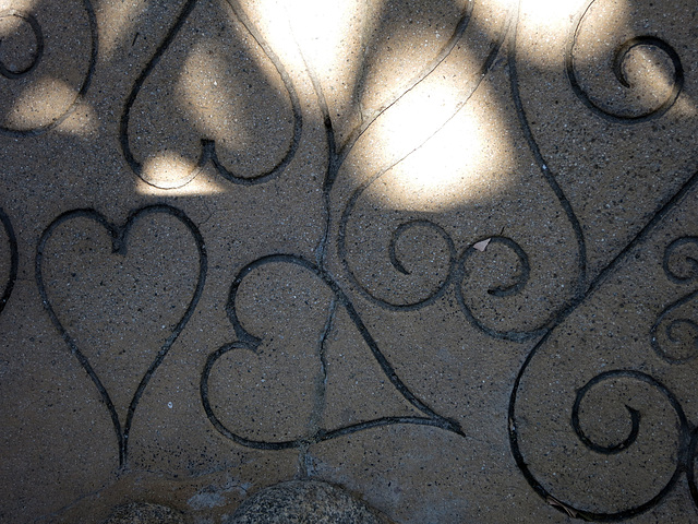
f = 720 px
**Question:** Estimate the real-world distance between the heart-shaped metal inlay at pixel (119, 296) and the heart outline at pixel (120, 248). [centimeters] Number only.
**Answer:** 5.5

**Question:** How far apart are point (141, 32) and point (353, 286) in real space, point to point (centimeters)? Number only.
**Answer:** 37.3

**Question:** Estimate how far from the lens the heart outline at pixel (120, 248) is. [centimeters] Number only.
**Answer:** 82.2

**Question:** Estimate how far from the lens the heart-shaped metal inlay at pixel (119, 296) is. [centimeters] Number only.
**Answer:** 82.7

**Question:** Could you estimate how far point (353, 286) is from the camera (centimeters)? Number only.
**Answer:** 81.5

